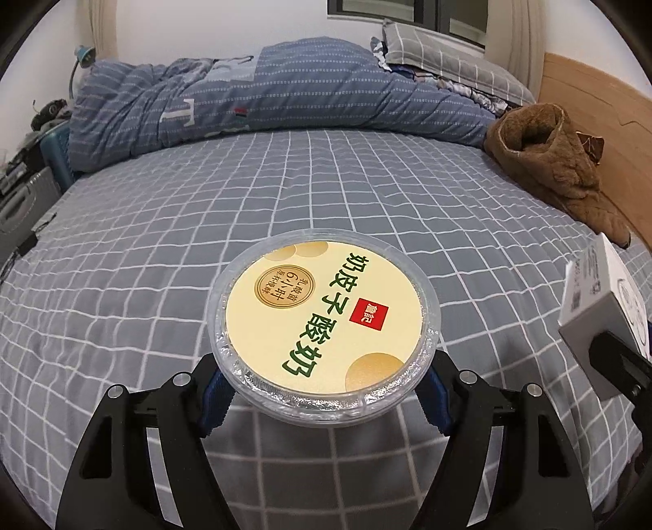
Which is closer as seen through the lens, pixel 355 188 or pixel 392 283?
pixel 392 283

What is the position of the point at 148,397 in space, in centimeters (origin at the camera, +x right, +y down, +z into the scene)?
(-6.4, 4.7, 6.6)

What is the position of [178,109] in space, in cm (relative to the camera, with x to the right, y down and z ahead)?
(-42.6, -46.4, 53.4)

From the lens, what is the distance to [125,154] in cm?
56.8

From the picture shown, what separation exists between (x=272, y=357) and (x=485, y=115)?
3.089 ft

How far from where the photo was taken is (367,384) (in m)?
0.07

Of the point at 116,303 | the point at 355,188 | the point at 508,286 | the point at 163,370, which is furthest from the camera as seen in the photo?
the point at 355,188

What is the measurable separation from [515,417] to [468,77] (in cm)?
97.3

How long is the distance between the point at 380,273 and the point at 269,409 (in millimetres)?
66

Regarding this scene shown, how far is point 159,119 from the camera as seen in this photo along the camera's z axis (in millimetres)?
543

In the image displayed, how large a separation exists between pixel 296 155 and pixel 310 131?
0.20 meters

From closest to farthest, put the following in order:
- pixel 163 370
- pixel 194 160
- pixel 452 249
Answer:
pixel 163 370 < pixel 452 249 < pixel 194 160

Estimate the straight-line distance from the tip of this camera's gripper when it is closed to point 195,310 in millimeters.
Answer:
137

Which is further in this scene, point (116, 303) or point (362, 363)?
point (116, 303)

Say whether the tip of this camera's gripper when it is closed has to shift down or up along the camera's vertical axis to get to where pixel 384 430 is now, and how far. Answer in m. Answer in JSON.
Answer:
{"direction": "down", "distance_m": 0.074}

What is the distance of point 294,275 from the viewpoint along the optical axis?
9.7 cm

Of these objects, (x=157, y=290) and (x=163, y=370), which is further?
(x=157, y=290)

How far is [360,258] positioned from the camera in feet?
0.35

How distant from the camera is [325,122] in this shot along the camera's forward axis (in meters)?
0.63

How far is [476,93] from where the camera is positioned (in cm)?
58.8

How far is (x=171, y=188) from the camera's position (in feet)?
1.32

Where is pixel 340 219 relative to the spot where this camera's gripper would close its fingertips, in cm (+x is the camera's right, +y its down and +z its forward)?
(2.1, -9.5, 18.1)

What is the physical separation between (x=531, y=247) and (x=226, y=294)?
1.303 ft

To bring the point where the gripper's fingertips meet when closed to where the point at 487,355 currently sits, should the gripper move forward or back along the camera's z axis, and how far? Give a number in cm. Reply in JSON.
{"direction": "forward", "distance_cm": 3.9}

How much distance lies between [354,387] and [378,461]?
0.359 ft

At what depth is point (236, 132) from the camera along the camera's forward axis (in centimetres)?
63.7

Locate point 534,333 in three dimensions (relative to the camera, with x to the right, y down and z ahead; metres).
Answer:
(0.213, 0.066, 0.180)
